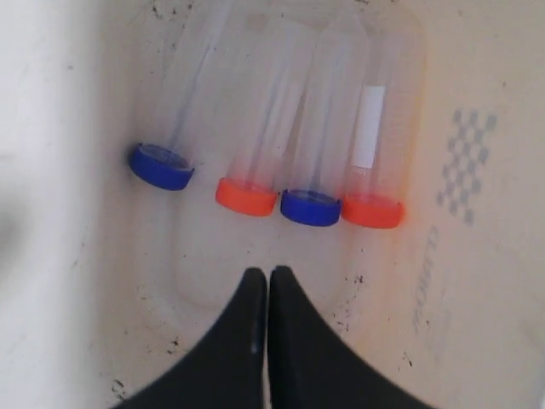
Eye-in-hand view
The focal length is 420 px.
Suppose the orange cap at 252,200 leans over sideways onto the white label strip at 368,127. Which side of the orange cap at 252,200 should be propped, left or right, camera's view?
a. right
b. left
=> a
In the camera image, which one lacks the other on its left side: the white label strip at 368,127 or the orange cap at 252,200?
a. the orange cap
b. the white label strip
=> a
